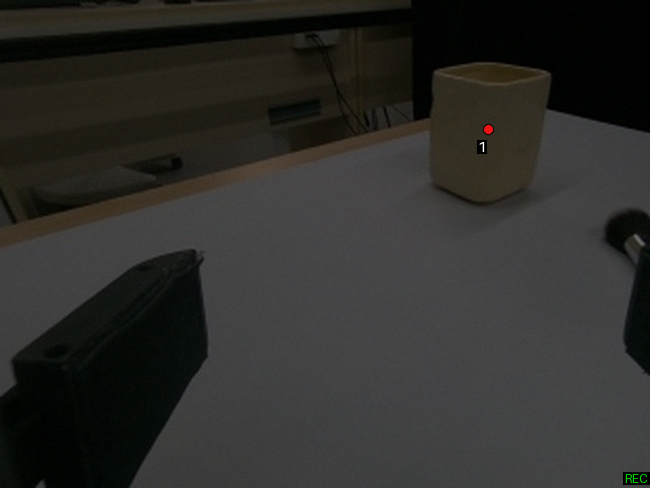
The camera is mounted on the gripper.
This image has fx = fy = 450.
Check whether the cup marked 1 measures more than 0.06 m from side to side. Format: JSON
{"value": true}

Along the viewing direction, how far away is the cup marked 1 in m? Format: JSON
{"value_m": 0.374}

